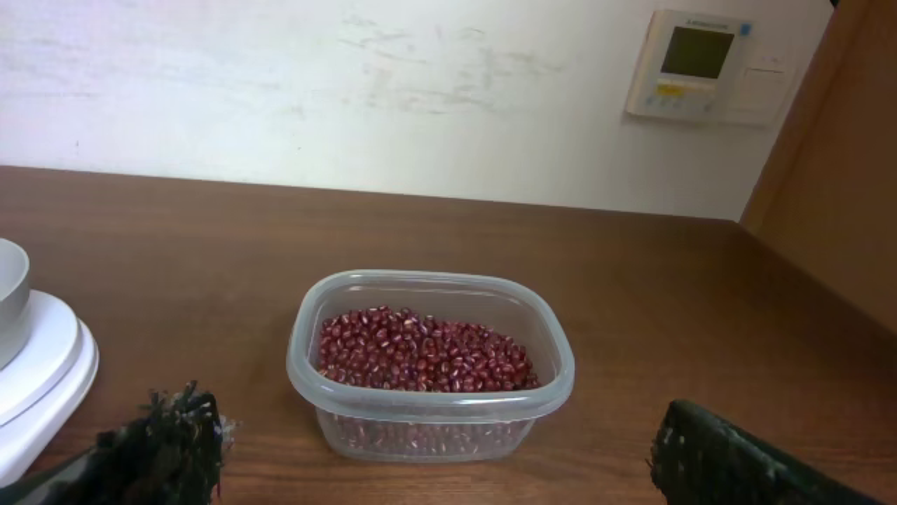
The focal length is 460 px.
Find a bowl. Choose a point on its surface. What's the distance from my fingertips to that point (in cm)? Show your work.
Where the fingertips would meet: pixel (443, 419), depth ~ 9.5 cm
Bowl: pixel (384, 425), depth ~ 23.9 cm
Forward = object depth - fingertip depth = 23.9 - 9.5 = 14.4 cm
Right of the fingertips ~ -3.1 cm
Down from the fingertips ~ 5.7 cm
Distance = sqrt(forward**2 + right**2 + down**2) = sqrt(14.4**2 + (-3.1)**2 + 5.7**2) = 15.8 cm
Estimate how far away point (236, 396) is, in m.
0.299
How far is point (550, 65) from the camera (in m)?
0.557
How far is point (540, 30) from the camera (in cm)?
53.6
